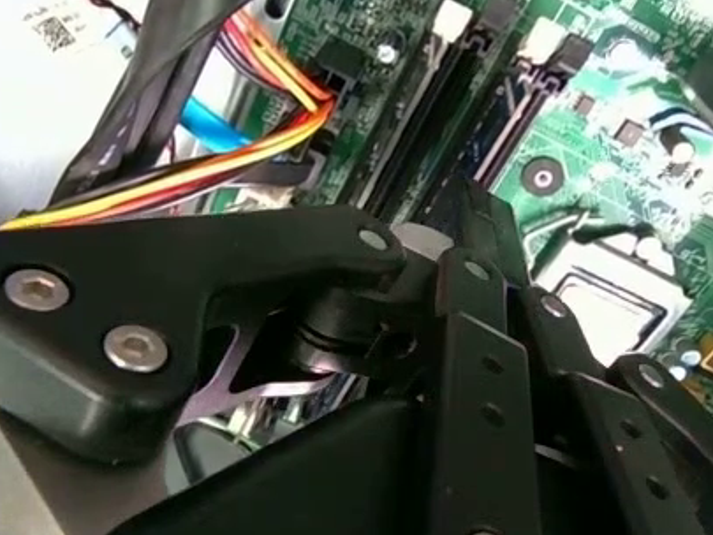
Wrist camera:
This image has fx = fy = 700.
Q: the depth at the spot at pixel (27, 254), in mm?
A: 80 millimeters
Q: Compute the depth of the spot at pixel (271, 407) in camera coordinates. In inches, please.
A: 9 inches
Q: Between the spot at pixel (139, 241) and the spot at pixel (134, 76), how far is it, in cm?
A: 4 centimeters
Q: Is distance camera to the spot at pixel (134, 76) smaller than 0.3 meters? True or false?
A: true
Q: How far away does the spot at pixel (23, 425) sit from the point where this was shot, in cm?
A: 7 centimeters
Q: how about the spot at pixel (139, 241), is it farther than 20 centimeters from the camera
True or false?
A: false
